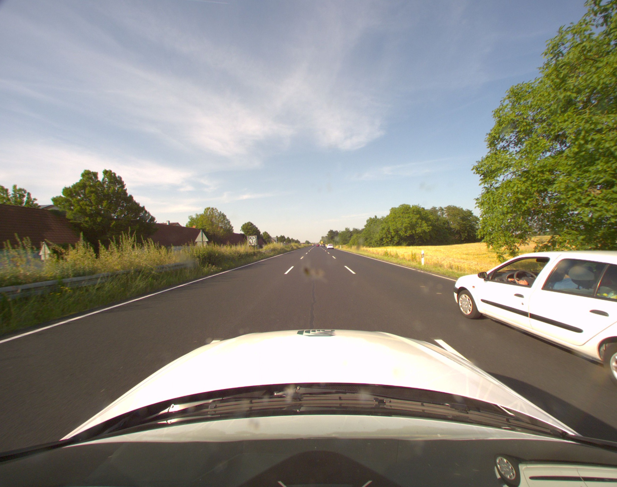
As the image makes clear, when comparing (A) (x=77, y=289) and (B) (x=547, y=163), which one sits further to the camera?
(B) (x=547, y=163)

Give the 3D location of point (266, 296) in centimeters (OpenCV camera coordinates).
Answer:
(-138, 160, 688)

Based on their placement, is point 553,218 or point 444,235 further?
point 444,235

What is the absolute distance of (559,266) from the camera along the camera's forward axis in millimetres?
3691

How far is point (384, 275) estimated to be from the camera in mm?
10671

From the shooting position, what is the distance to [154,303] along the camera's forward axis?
608 cm

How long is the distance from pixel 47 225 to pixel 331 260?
29220 mm

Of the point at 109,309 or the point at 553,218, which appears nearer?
the point at 109,309

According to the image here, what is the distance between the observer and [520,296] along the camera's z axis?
342cm

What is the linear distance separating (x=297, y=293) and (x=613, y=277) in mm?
5990

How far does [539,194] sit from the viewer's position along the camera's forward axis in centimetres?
817

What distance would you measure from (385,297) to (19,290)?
8.82 m

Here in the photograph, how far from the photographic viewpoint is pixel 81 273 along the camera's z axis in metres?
6.64

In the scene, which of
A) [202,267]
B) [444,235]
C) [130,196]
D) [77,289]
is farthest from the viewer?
[444,235]

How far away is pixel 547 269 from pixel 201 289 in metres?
8.70

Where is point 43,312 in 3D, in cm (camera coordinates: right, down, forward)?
(-595, 154, 510)

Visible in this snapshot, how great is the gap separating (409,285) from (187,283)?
8501mm

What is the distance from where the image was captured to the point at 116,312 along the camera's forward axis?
5351 mm

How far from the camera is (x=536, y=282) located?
339cm

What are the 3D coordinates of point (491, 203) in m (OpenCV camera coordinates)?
(6.41, -1.36, 8.28)

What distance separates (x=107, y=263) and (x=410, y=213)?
58.4 meters

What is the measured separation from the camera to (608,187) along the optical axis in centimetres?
584

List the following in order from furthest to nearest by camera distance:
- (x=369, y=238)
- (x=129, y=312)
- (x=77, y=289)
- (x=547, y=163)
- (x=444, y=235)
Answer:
1. (x=369, y=238)
2. (x=444, y=235)
3. (x=547, y=163)
4. (x=77, y=289)
5. (x=129, y=312)
